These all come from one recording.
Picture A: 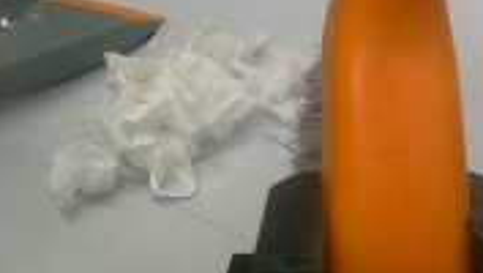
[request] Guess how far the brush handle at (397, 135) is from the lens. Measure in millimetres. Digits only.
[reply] 87
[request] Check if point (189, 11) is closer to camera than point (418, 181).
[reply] no
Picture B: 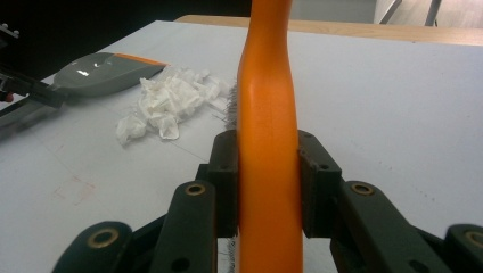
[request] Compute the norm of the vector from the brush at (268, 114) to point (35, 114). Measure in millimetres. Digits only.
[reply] 462
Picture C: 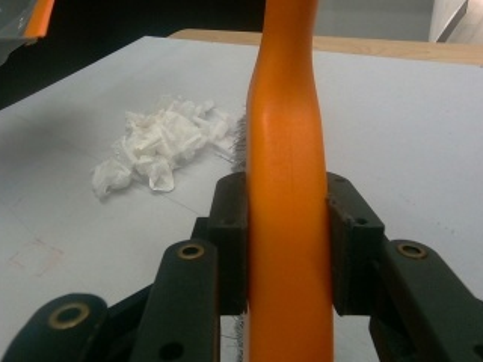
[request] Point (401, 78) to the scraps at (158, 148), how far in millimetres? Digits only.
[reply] 266
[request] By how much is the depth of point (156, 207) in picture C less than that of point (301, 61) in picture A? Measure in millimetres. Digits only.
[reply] 78
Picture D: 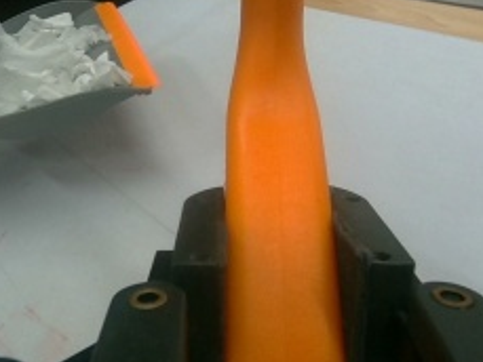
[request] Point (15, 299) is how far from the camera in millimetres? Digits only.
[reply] 267
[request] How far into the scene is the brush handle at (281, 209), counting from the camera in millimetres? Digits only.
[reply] 91
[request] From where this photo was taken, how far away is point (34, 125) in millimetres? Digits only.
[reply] 294
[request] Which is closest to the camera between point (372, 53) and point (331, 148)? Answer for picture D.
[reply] point (331, 148)
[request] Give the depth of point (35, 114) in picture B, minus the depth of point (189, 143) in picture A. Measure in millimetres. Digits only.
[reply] 93
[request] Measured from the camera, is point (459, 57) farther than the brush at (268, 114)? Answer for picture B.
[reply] yes
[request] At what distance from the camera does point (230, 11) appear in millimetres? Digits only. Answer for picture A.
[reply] 448
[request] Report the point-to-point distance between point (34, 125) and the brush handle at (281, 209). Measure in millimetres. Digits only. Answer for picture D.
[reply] 251
